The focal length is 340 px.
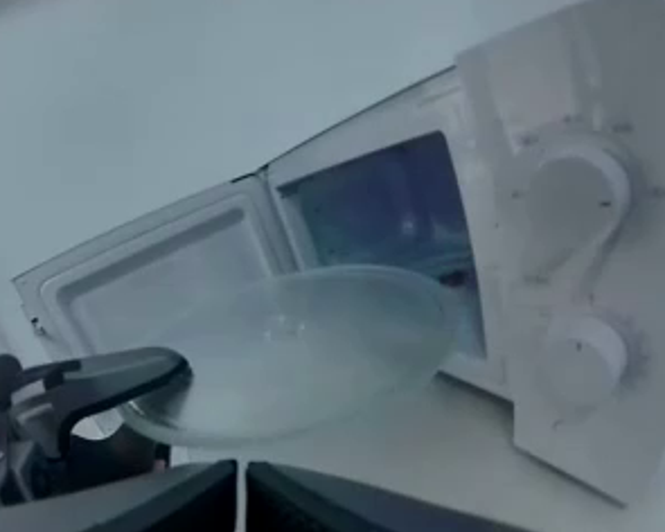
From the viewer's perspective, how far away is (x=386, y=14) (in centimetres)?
57.7

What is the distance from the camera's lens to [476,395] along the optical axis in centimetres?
29.1

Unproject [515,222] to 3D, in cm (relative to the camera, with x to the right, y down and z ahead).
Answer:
(8.9, -2.2, 16.4)

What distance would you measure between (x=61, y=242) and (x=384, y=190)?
1.909ft

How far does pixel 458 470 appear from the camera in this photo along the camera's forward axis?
0.742ft

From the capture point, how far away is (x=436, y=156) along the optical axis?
0.532 m

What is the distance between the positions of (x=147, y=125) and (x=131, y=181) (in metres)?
0.116

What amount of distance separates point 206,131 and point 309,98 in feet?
0.820

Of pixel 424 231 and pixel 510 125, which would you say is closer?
pixel 510 125

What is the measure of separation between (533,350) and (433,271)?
0.972 feet

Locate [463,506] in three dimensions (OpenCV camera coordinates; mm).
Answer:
(94, 153, 196)

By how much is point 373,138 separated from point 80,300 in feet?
1.184

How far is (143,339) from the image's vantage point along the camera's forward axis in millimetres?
375

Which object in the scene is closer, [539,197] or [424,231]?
[539,197]

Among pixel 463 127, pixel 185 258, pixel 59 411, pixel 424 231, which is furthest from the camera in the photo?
pixel 424 231

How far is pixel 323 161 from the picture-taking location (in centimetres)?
32.8

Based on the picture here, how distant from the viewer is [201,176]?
0.623m

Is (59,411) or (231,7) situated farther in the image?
(231,7)

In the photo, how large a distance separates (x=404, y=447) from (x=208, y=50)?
2.471 feet

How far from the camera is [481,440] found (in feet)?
0.803

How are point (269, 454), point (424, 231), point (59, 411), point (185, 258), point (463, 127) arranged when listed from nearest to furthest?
1. point (59, 411)
2. point (463, 127)
3. point (269, 454)
4. point (185, 258)
5. point (424, 231)

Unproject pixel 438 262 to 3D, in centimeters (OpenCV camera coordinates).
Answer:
(15.2, -0.6, 49.8)

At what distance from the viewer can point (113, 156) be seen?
0.534 metres
